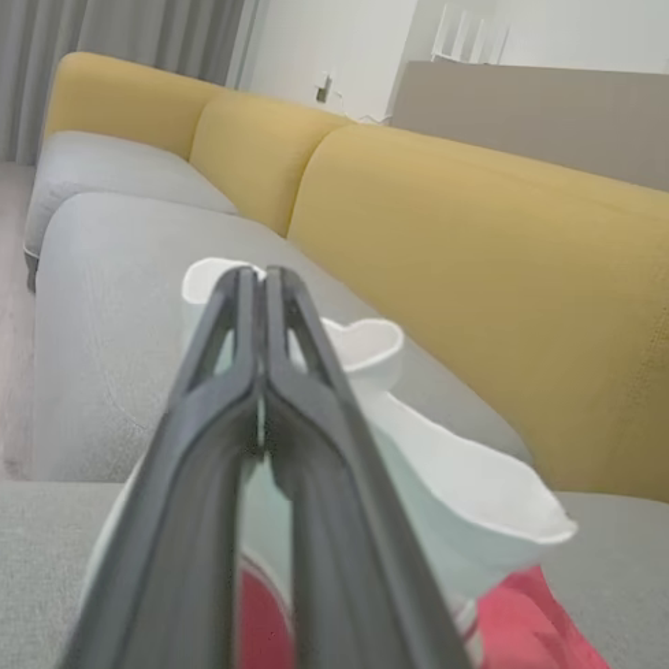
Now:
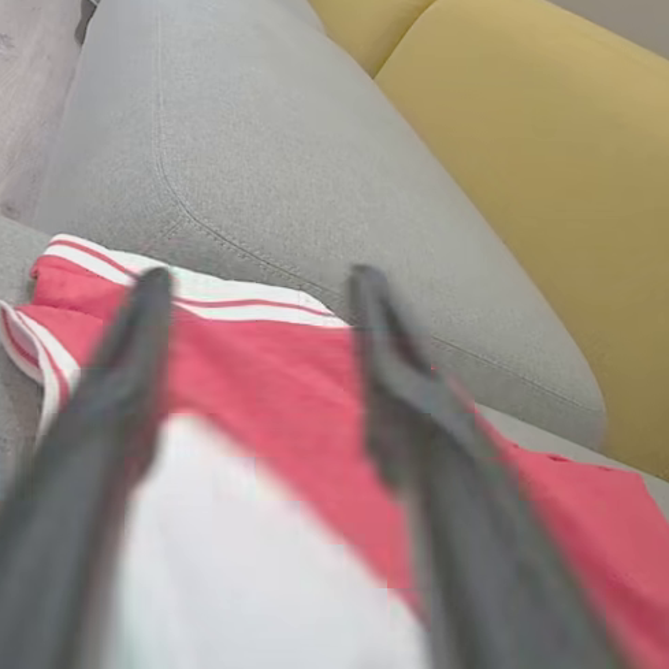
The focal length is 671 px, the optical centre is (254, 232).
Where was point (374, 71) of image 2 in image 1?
[284, 231]
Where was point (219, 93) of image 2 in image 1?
[142, 319]
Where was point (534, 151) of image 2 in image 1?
[417, 257]
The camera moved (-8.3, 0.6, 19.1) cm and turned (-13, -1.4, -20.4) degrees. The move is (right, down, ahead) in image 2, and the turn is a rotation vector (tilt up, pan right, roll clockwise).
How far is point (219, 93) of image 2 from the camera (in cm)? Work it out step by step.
Match in image 1: (142, 319)
Lens distortion: small
With the camera's turn undone = (142, 319) rotated by (13, 1.4, 20.4) degrees = (162, 128)
Shift in x = 162 - 219 = -57 px
Pixels from centre = 162 - 254 = -92 px
Depth = (focal length × move right - pixels from centre × move ahead) / shift = (671 × (-8.3) - (-92) × 19.1) / (-57) = (-5569.3 - (-1757.2)) / (-57) = -3812.1 / (-57) = 66.9 cm
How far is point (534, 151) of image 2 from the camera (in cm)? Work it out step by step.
Match in image 1: (417, 257)
Lens distortion: small
With the camera's turn undone = (417, 257) rotated by (13, 1.4, 20.4) degrees = (443, 166)
Shift in x = 443 - 534 = -91 px
Pixels from centre = 443 - 254 = 189 px
Depth = (focal length × move right - pixels from centre × move ahead) / shift = (671 × (-8.3) - 189 × 19.1) / (-91) = (-5569.3 - 3609.9) / (-91) = -9179.2 / (-91) = 100.9 cm
